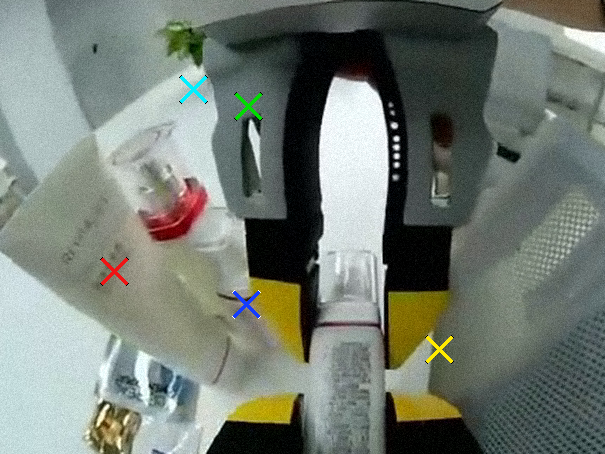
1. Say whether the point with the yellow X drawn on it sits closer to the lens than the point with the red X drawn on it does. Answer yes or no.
no
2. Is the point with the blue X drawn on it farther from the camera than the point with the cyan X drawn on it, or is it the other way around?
the point with the cyan X drawn on it
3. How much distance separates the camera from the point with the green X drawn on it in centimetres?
8.6 cm
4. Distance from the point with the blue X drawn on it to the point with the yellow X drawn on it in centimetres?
14.4 cm
